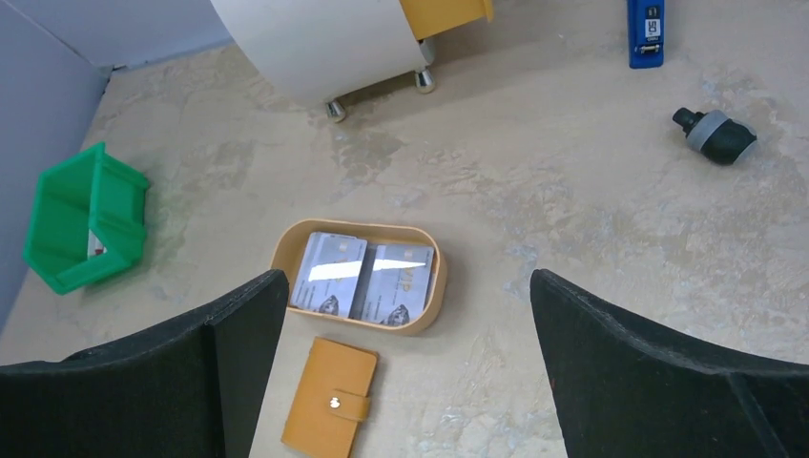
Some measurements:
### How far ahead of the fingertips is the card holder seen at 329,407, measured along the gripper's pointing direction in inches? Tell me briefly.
That'd be 1.4 inches.

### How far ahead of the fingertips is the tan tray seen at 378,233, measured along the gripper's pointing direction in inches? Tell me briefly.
That'd be 7.7 inches.

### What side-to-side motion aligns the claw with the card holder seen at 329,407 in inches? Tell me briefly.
Approximately 3.0 inches to the left.

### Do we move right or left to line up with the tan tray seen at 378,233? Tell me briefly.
I'm going with left.

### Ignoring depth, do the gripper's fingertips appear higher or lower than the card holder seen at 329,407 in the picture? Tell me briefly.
The gripper's fingertips are higher in the picture.

